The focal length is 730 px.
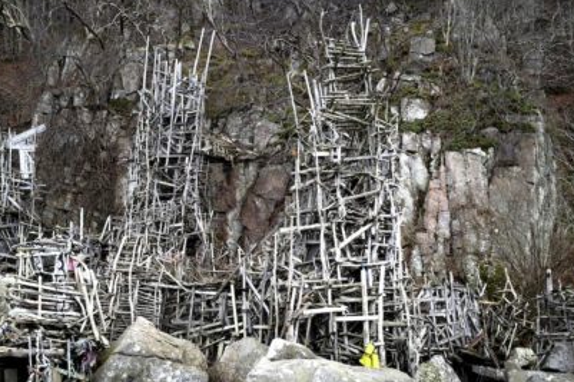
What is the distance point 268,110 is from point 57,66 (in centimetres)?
1043

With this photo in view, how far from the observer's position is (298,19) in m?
32.8

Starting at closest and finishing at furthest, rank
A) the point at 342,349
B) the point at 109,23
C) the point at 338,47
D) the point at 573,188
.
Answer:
the point at 342,349
the point at 338,47
the point at 573,188
the point at 109,23

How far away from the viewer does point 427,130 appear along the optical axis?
2417cm

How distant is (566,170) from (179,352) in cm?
1989

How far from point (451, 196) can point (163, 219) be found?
29.4 feet

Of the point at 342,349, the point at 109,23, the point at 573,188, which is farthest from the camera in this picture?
the point at 109,23

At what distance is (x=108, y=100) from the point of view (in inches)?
1157

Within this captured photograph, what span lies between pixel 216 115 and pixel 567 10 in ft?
51.4

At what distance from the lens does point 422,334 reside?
45.0 feet

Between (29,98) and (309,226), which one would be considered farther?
(29,98)

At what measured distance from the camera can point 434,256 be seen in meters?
22.0

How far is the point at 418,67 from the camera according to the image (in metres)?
27.8

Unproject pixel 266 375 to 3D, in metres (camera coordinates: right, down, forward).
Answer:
(-0.24, 2.25, 8.77)

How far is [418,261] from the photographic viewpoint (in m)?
21.8

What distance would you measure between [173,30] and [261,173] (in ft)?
38.4

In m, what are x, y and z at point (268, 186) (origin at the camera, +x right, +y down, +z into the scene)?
(-0.64, -0.14, 24.84)

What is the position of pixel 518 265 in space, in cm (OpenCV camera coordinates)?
(631, 204, 2013)

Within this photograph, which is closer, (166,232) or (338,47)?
(338,47)

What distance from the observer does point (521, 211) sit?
898 inches

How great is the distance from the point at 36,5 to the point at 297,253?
27759 mm

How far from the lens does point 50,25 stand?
3556cm

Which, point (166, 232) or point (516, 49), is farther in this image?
point (516, 49)
